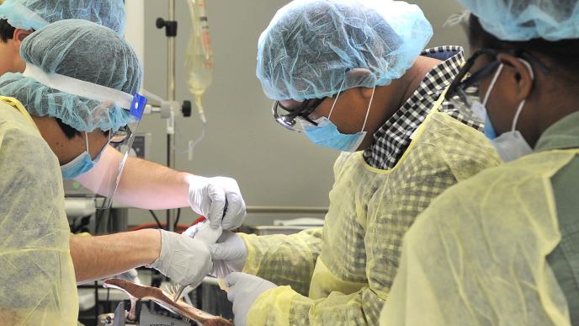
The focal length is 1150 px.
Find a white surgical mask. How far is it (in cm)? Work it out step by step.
Pixel: (511, 137)
Opposite edges: (498, 66), (510, 160)
Span in the image = sqrt((510 - 498)**2 + (160 - 66)**2) = 95 px
Physical span ~ 11.8 cm
Depth = focal length * physical span / span in the image = 1150 * 11.8 / 95 = 142.8 cm
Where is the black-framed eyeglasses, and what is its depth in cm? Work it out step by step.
Pixel: (487, 69)
Opposite edges: (445, 94), (530, 53)
Span in the image = sqrt((530 - 445)**2 + (94 - 53)**2) = 94 px
Physical span ~ 11.9 cm
Depth = focal length * physical span / span in the image = 1150 * 11.9 / 94 = 145.6 cm
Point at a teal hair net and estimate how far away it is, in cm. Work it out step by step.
Pixel: (337, 43)
Opposite edges: (257, 61), (428, 23)
Span in the image = sqrt((428 - 257)**2 + (61 - 23)**2) = 175 px
Physical span ~ 28.5 cm
Depth = focal length * physical span / span in the image = 1150 * 28.5 / 175 = 187.3 cm
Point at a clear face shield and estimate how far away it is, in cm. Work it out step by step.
Pixel: (114, 137)
Opposite edges: (79, 80), (118, 188)
Span in the image = sqrt((118 - 79)**2 + (188 - 80)**2) = 115 px
Physical span ~ 18.6 cm
Depth = focal length * physical span / span in the image = 1150 * 18.6 / 115 = 186.0 cm
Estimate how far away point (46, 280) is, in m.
1.610
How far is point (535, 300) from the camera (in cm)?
128.1
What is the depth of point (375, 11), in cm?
185.3
